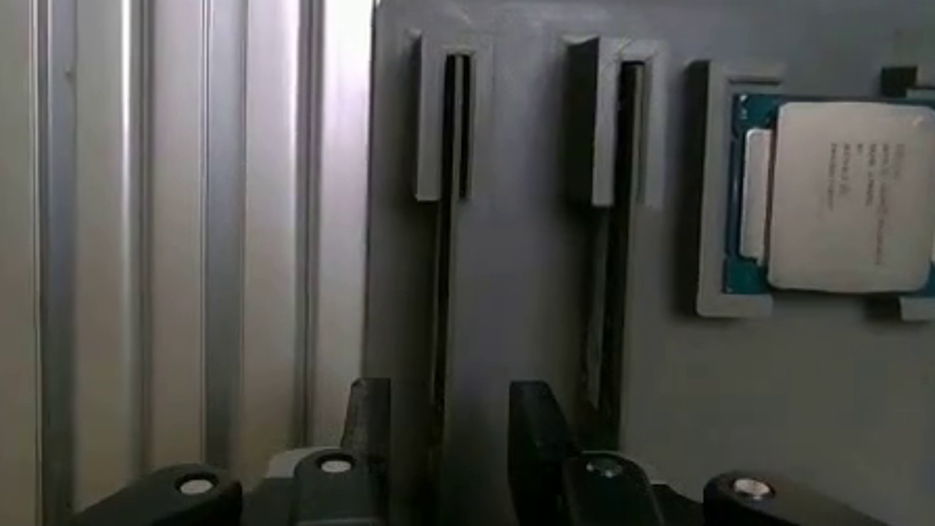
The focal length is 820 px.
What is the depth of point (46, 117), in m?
0.196
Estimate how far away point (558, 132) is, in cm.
19.2
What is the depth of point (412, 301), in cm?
19.5
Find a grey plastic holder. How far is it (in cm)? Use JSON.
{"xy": [549, 138], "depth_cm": 19.2}
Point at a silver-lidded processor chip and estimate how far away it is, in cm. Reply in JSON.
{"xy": [856, 161], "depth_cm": 18.0}
